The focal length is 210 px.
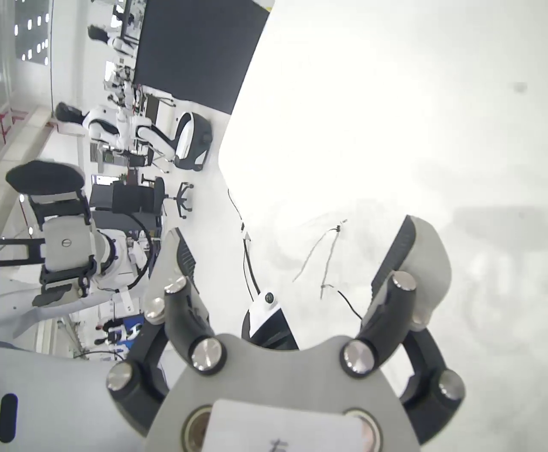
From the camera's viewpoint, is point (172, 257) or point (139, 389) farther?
point (172, 257)

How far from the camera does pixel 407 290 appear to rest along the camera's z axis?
7.2cm

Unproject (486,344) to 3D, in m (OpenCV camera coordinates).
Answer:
(0.175, 0.110, 0.164)

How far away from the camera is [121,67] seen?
10.947 feet

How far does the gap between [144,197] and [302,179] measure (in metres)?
3.004

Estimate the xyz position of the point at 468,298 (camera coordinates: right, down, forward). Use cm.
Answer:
(16.6, 7.3, 17.8)

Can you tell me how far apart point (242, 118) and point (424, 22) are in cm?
39.8

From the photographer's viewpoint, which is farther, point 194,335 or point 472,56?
point 472,56

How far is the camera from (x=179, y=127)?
242.6 centimetres

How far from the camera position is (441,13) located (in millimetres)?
195

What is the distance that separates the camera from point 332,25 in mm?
304

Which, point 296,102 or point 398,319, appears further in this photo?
point 296,102

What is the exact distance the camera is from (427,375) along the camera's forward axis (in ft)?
0.228

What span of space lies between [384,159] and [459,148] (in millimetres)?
70

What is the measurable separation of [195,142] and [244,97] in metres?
2.159

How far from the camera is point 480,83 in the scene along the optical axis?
6.85 inches

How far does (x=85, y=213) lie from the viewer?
0.770 ft
